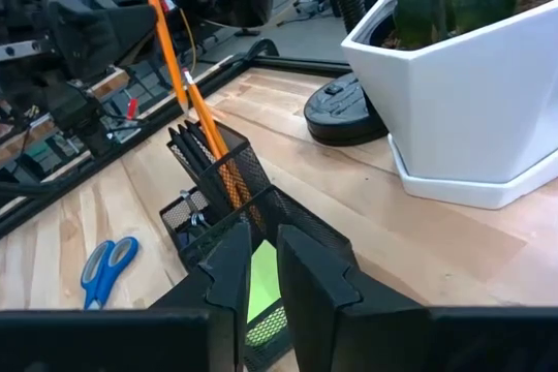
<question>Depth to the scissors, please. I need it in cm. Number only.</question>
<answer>41.4</answer>
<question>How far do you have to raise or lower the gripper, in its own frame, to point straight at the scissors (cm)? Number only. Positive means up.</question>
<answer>-17.1</answer>
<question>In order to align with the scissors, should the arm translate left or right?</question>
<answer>left</answer>
